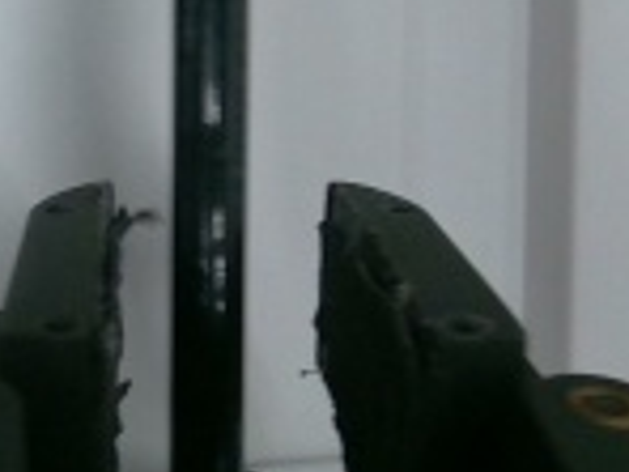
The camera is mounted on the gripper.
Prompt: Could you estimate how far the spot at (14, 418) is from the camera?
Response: About 0.067 m

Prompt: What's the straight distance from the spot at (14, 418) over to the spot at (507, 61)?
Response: About 0.116 m

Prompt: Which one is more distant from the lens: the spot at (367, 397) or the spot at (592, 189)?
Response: The spot at (592, 189)

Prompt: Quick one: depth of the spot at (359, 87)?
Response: About 0.148 m

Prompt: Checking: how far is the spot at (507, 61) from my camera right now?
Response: About 0.160 m

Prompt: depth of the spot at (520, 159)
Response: About 0.162 m

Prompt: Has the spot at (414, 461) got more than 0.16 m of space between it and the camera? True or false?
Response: False

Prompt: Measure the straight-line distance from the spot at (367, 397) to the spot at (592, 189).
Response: About 0.088 m

